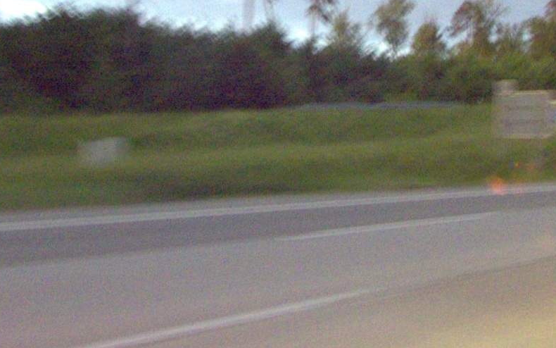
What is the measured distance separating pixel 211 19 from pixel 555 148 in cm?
3913

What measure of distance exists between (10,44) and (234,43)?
18.7m

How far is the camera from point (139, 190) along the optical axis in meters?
20.5

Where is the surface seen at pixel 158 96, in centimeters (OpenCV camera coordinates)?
(-1010, -623, 5783)

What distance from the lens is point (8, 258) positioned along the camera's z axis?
9.21 m

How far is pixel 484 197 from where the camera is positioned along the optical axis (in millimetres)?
21260

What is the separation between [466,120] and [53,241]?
2188 inches

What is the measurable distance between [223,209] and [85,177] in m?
5.11

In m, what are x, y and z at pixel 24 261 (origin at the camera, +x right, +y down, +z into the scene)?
(-3.34, 1.11, 9.09)

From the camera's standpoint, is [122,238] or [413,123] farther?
[413,123]

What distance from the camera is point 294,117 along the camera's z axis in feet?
164

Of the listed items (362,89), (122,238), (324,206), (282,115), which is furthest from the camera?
(362,89)

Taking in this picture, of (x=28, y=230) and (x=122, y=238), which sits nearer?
(x=122, y=238)

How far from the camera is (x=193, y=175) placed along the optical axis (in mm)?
22770

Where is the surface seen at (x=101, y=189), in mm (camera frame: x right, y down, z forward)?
(-4677, 400, 18292)

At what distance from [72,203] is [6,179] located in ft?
7.27

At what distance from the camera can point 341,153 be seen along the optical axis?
3053 centimetres

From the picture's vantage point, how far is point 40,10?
54.5 m

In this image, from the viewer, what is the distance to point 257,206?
57.4 feet

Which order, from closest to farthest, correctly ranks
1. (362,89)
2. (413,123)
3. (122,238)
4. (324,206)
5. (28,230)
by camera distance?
(122,238), (28,230), (324,206), (413,123), (362,89)

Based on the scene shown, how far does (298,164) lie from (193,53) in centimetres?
3138

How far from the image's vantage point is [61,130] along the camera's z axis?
3667 centimetres

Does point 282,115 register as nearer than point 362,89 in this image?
Yes
